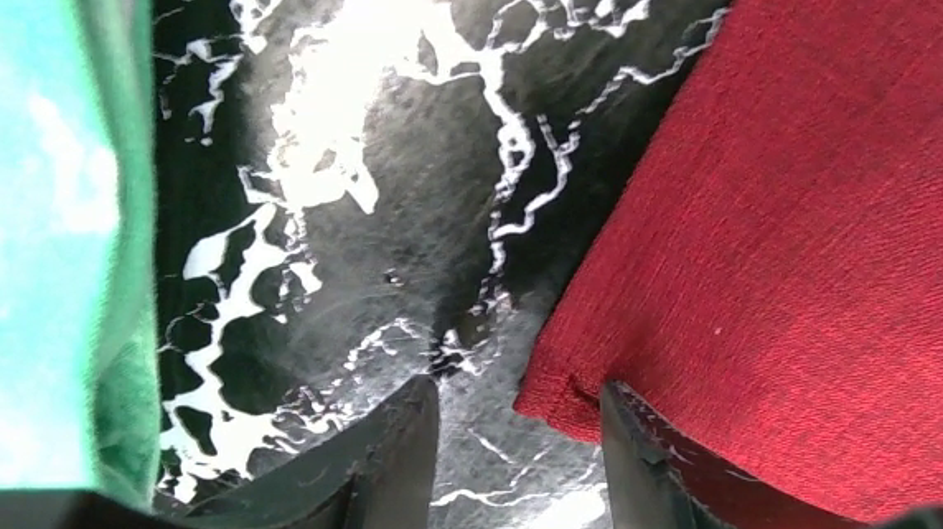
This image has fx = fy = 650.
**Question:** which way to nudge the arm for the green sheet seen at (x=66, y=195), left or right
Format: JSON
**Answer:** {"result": "left"}

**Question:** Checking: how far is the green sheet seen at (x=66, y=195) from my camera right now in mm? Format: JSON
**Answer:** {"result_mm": 105}

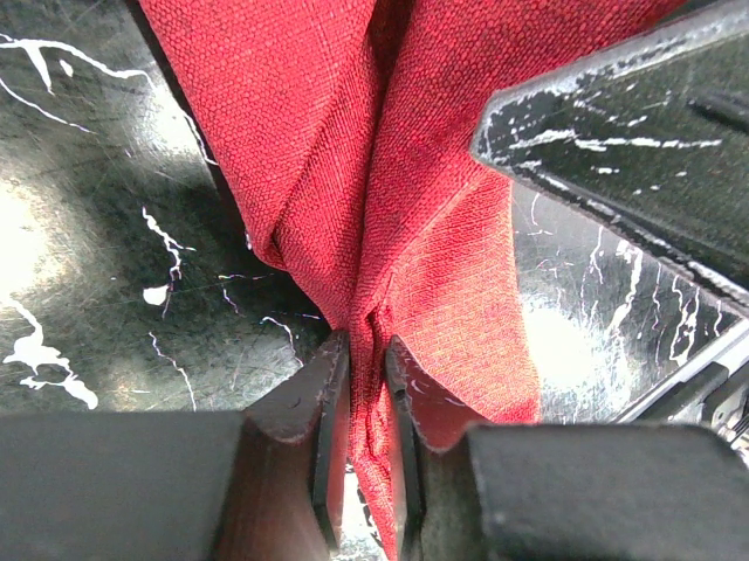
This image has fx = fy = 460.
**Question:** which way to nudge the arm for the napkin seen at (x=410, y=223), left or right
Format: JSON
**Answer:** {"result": "right"}

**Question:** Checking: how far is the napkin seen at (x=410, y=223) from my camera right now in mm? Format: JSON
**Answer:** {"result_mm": 115}

